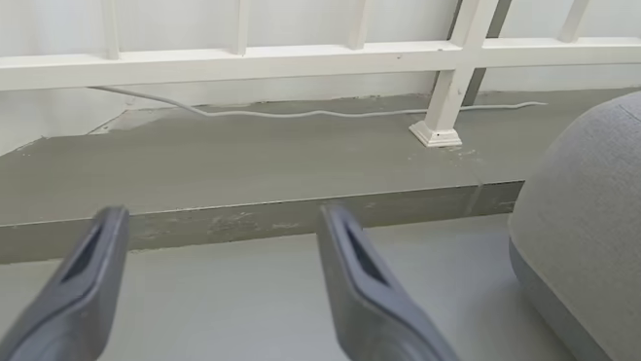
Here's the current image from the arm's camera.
- Is point [209, 131] farther from the camera than point [602, 195], or is it the other way around?
- Point [209, 131]
- How far does the camera sit from point [576, 134]? Round it.
- Approximately 62 centimetres
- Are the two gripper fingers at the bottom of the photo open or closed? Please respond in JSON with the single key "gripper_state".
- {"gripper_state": "open"}
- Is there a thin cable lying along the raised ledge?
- Yes, there is.
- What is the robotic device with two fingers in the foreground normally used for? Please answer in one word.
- Grasping
